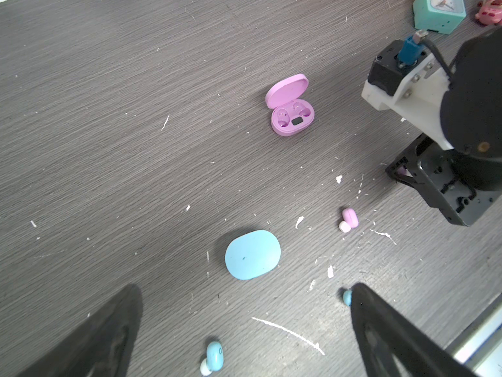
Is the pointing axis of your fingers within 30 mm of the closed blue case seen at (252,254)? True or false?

False.

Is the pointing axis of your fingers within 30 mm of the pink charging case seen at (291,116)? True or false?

False.

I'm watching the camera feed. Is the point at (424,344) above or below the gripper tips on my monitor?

Below.

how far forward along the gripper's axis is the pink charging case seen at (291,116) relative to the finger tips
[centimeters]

About 22.2 cm.

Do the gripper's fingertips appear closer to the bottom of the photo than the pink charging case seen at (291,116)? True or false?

True.

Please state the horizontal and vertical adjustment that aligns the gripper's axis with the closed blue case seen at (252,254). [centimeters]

Right by 1.1 cm and down by 7.9 cm.

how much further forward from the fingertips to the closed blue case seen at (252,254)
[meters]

About 0.100 m.

